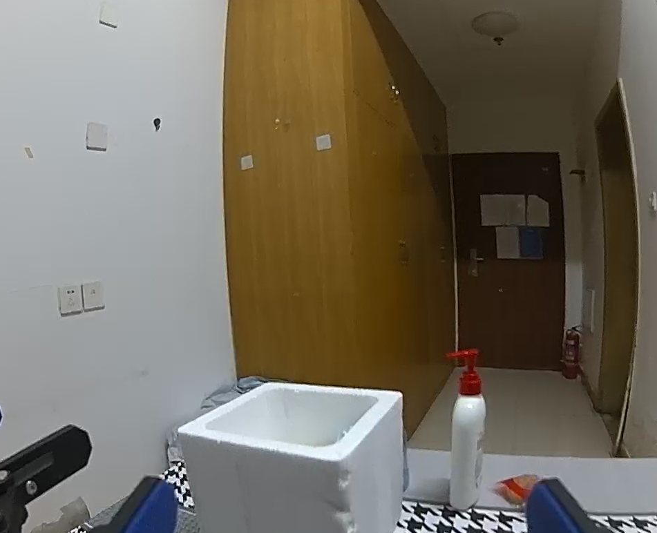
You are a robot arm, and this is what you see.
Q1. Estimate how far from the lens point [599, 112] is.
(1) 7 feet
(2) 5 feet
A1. (1)

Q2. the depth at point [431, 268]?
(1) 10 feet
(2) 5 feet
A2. (1)

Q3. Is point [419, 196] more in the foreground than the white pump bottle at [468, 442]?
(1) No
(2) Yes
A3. (1)

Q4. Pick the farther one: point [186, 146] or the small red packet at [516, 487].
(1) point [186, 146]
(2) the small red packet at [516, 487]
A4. (1)

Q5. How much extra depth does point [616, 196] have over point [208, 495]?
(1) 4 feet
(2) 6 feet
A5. (2)

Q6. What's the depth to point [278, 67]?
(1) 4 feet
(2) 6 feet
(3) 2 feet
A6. (2)

